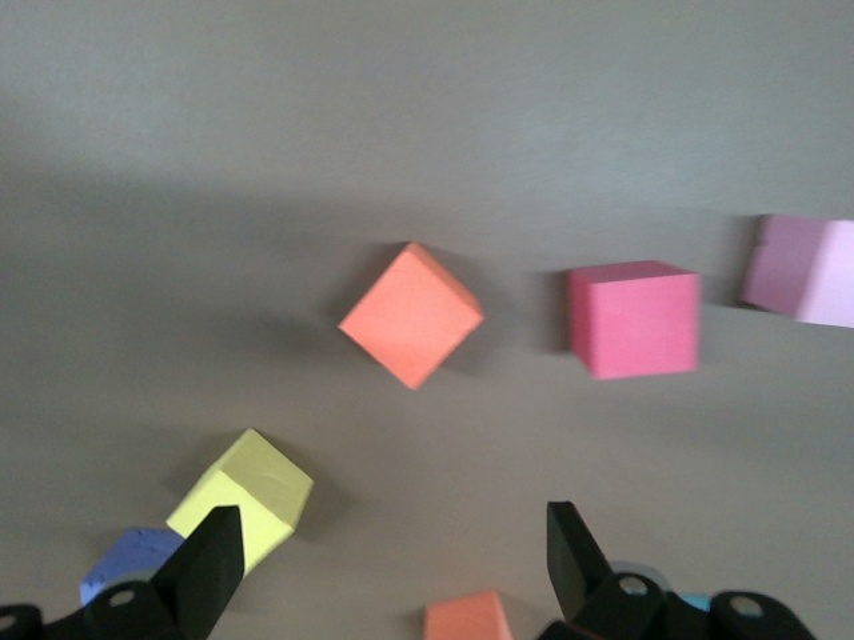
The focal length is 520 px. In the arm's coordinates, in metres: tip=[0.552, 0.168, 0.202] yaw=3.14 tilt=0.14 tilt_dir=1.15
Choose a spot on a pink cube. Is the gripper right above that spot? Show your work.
Pink cube: pixel (633, 310)
Going straight down, the gripper lands at: (423, 364)
Offset right in the image ≈ 0.120 m
Offset up in the image ≈ 0.031 m
Image right, in the arm's axes = (cos(yaw), sin(yaw)) = (cos(3.14), sin(3.14)) = (-1.000, 0.002)
Image up, in the arm's axes = (-sin(yaw), cos(yaw)) = (-0.002, -1.000)
Move = offset right × image right + offset up × image up = 0.120 × (-1.000, 0.002) + 0.031 × (-0.002, -1.000) = (-0.120, -0.031) m
Goal = tip + move = (0.552, 0.168) + (-0.120, -0.031) = (0.432, 0.137) m
Length of the move = √((-0.120)² + (-0.031)²) = 0.124 m
Lined up (within 0.02 m)? 0.124 ≥ 0.02, so no
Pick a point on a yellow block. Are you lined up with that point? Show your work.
Yellow block: pixel (254, 479)
Going straight down, the gripper lands at: (423, 364)
Offset right in the image ≈ -0.118 m
Offset up in the image ≈ -0.089 m
Image right, in the arm's axes = (cos(yaw), sin(yaw)) = (cos(3.14), sin(3.14)) = (-1.000, 0.002)
Image up, in the arm's axes = (-sin(yaw), cos(yaw)) = (-0.002, -1.000)
Move = offset right × image right + offset up × image up = -0.118 × (-1.000, 0.002) + (-0.089) × (-0.002, -1.000) = (0.118, 0.089) m
Goal = tip + move = (0.552, 0.168) + (0.118, 0.089) = (0.670, 0.257) m
Length of the move = √(0.118² + 0.089²) = 0.148 m
Lined up (within 0.02 m)? 0.148 ≥ 0.02, so no
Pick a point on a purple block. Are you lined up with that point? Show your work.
Purple block: pixel (802, 267)
Going straight down, the gripper lands at: (423, 364)
Offset right in the image ≈ 0.224 m
Offset up in the image ≈ 0.053 m
Image right, in the arm's axes = (cos(yaw), sin(yaw)) = (cos(3.14), sin(3.14)) = (-1.000, 0.002)
Image up, in the arm's axes = (-sin(yaw), cos(yaw)) = (-0.002, -1.000)
Move = offset right × image right + offset up × image up = 0.224 × (-1.000, 0.002) + 0.053 × (-0.002, -1.000) = (-0.224, -0.053) m
Goal = tip + move = (0.552, 0.168) + (-0.224, -0.053) = (0.328, 0.115) m
Length of the move = √((-0.224)² + (-0.053)²) = 0.230 m
Lined up (within 0.02 m)? 0.230 ≥ 0.02, so no
